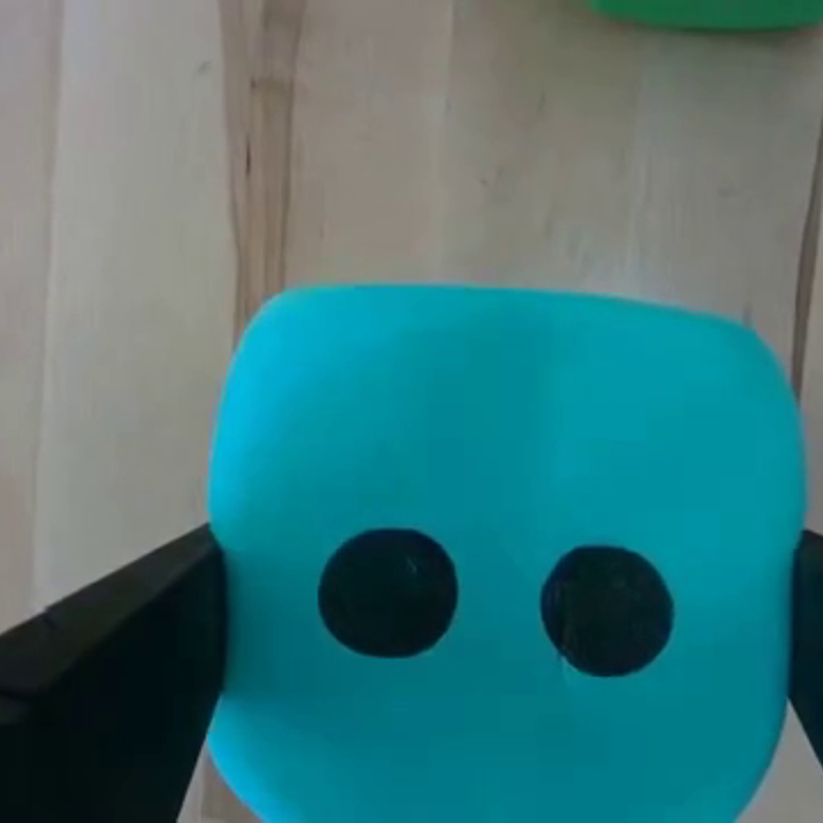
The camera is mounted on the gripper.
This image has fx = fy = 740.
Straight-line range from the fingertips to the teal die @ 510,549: 23 mm.
